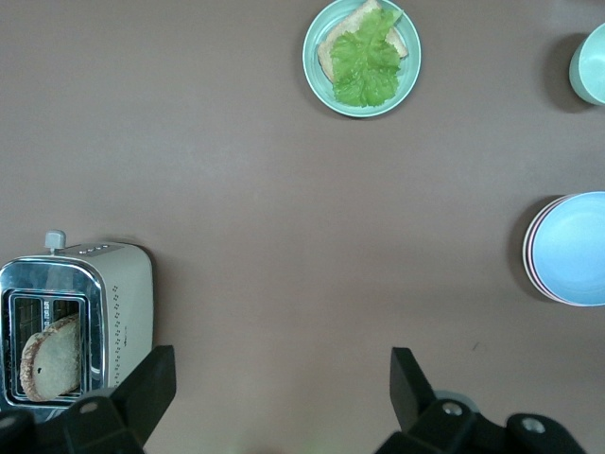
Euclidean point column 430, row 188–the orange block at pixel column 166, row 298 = not in this picture
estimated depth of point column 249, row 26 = 62.7 centimeters
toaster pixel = column 125, row 307
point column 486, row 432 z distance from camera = 10.3 centimeters
